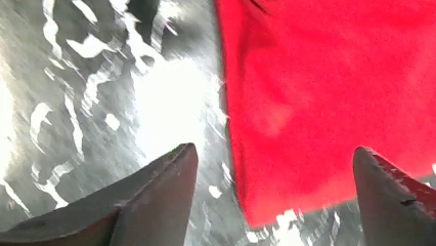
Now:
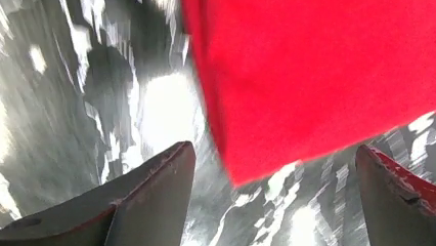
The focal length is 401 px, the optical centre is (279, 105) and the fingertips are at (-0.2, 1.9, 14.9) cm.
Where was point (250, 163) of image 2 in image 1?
[265, 208]
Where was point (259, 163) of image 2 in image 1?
[273, 208]
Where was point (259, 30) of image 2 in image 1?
[283, 104]
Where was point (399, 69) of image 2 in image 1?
[393, 137]
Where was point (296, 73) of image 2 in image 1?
[309, 139]
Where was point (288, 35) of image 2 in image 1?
[305, 108]
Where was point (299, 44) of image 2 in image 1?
[313, 116]
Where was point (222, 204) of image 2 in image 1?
[238, 240]
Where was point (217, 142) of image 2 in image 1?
[239, 190]
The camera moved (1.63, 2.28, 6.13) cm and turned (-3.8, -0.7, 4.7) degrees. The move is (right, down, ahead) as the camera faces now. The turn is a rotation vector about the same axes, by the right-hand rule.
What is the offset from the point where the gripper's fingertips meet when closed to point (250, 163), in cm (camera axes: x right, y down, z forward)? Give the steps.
In image 1: (265, 208)
Lens distortion: small
With the camera's turn undone = (265, 208) rotated by (3.8, 0.7, -4.7) degrees = (277, 181)
Disparity in x = 277 - 250 = 27 px
Pixels from centre = 277 - 279 = -2 px
Depth = (focal length × move right - pixels from centre × move ahead) / disparity = (401 × 1.63 - (-2) × 6.13) / 27 = (653.63 - (-12.26)) / 27 = 665.89 / 27 = 24.7 cm
Right of the camera = (x - centre x) × depth / focal length = (250 - 279) × 24.7 / 401 = -1.8 cm
Down from the camera = (y - centre y) × depth / focal length = (163 - 105) × 24.7 / 401 = 3.6 cm
From the fingertips = (right, down, depth) - fingertips = (-1.8, 3.6, 24.7) - (-0.2, 1.9, 14.9) = (-1.6, 1.7, 9.8) cm
Between the fingers? no
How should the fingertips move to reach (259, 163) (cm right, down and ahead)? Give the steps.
In image 1: (273, 208)
Lens distortion: small
With the camera's turn undone = (273, 208) rotated by (3.8, 0.7, -4.7) degrees = (285, 180)
Disparity in x = 285 - 259 = 26 px
Pixels from centre = 285 - 279 = 6 px
Depth = (focal length × move right - pixels from centre × move ahead) / disparity = (401 × 1.63 - 6 × 6.13) / 26 = (653.63 - 36.78) / 26 = 616.85 / 26 = 23.7 cm
Right of the camera = (x - centre x) × depth / focal length = (259 - 279) × 23.7 / 401 = -1.2 cm
Down from the camera = (y - centre y) × depth / focal length = (163 - 105) × 23.7 / 401 = 3.4 cm
From the fingertips = (right, down, depth) - fingertips = (-1.2, 3.4, 23.7) - (-0.2, 1.9, 14.9) = (-1.0, 1.5, 8.8) cm
Between the fingers? no
